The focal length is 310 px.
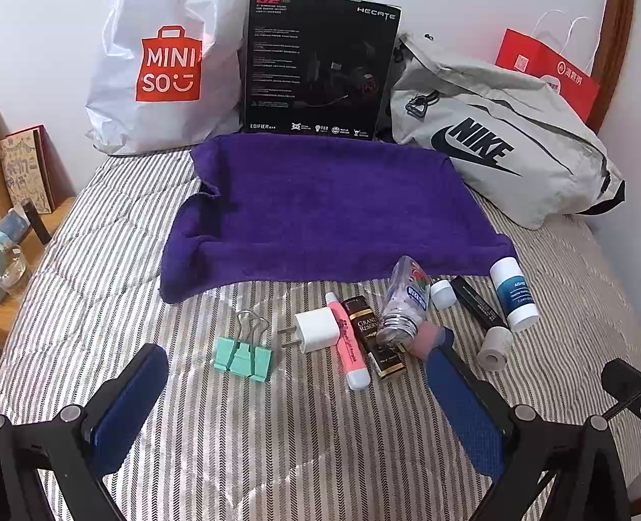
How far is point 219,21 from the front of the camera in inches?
11.16

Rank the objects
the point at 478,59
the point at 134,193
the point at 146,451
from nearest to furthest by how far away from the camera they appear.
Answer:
the point at 146,451 → the point at 134,193 → the point at 478,59

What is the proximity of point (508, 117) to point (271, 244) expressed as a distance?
383 mm

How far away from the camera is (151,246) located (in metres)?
0.273

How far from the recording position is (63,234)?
0.263 meters

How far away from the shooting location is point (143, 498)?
0.423 ft

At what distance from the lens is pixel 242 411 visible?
18.7cm

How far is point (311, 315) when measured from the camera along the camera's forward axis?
0.225m

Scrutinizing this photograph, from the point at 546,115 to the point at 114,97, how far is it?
1.984 feet

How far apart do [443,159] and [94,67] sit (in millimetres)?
523

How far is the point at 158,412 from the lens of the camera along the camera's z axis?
0.175m

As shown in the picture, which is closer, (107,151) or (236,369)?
(236,369)

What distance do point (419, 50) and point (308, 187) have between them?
0.874ft

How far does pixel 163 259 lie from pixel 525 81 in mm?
523

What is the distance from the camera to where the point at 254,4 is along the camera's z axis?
0.302 metres

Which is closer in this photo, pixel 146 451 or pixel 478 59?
pixel 146 451

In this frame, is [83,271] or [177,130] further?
[177,130]

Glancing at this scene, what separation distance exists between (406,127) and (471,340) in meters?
0.342

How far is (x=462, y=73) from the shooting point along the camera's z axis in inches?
13.84

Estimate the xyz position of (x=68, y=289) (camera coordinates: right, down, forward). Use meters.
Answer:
(-0.237, 0.028, 0.221)

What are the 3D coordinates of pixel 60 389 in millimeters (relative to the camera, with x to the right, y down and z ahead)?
(-199, 102, 161)

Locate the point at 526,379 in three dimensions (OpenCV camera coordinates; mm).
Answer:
(194, 110, 227)

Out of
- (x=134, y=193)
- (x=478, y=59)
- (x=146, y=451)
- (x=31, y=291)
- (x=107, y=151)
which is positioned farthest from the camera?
(x=478, y=59)
